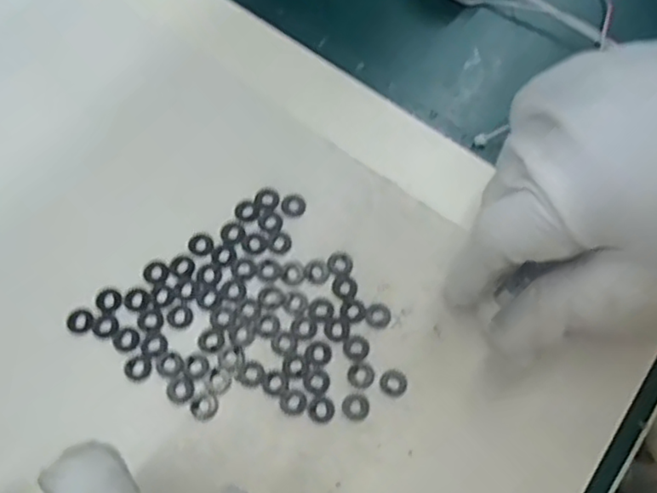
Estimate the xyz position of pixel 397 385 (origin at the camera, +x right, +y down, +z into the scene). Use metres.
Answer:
(0.027, 0.055, 0.261)

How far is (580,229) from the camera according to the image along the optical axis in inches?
8.21

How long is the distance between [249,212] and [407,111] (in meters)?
0.089

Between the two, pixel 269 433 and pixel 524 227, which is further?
pixel 269 433

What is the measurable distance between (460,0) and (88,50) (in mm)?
184

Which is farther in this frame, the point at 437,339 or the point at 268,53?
the point at 268,53

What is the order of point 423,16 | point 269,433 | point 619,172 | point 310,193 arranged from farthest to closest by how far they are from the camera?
point 423,16 → point 310,193 → point 269,433 → point 619,172

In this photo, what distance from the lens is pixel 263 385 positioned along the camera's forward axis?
0.852 ft

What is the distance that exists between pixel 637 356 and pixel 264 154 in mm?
176

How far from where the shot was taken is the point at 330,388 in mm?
261

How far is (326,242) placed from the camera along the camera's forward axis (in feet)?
0.931

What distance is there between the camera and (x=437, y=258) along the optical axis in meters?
0.281

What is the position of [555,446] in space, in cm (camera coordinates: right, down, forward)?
(8.8, 7.8, 25.9)

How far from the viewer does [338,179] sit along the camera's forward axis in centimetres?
29.5

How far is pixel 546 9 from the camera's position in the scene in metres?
0.336

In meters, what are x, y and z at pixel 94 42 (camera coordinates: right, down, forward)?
(-0.112, -0.098, 0.318)

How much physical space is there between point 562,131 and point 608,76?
0.084 feet

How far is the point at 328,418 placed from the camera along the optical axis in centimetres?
25.7

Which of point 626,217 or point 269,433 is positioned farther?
point 269,433

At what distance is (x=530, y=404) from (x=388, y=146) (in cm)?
12.6

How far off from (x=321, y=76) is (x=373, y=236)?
0.084 meters

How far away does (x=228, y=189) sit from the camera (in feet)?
0.945

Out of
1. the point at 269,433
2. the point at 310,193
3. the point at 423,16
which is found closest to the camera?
the point at 269,433
